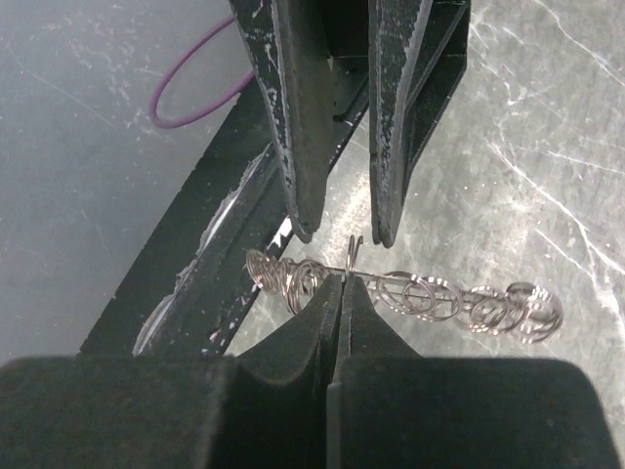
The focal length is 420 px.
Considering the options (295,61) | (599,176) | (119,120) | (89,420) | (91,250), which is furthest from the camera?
(119,120)

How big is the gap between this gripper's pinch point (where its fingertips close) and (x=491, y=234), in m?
0.25

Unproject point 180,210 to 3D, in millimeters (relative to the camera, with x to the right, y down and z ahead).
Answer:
(-124, -23, 418)

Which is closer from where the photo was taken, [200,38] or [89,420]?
[89,420]

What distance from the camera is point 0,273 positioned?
0.45 meters

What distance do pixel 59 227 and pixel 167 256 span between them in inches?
4.88

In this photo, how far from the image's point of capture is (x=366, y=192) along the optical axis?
386 millimetres

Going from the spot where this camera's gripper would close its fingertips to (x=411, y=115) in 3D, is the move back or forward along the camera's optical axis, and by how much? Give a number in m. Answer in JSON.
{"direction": "back", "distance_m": 0.027}

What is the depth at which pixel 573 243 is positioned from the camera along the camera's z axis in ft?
1.09

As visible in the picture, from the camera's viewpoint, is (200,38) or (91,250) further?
(200,38)

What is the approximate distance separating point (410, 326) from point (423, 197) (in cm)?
11.4

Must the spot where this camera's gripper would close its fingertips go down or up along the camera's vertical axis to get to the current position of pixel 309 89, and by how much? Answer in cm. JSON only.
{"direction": "up", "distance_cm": 6.1}

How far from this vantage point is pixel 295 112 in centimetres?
11.8

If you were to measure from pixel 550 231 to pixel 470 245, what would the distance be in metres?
0.07

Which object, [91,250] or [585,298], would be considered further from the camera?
[91,250]

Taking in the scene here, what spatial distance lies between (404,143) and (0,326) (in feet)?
1.51

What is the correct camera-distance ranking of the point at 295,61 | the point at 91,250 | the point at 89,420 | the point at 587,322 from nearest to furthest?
the point at 89,420, the point at 295,61, the point at 587,322, the point at 91,250

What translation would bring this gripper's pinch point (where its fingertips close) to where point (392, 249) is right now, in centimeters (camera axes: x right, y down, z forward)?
(5.9, -0.5, 21.8)

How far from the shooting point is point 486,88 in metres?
0.38

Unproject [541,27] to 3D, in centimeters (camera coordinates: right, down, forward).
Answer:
(22.2, -20.1, 38.6)

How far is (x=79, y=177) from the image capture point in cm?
45.5

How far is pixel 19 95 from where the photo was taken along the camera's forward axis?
501 millimetres

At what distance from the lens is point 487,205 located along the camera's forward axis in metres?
0.36

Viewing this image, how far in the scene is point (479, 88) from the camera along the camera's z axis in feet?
1.26

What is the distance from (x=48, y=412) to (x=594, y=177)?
1.349 ft

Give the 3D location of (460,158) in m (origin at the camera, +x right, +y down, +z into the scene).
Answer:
(0.135, -0.069, 0.373)

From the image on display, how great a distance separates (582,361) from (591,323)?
3.0cm
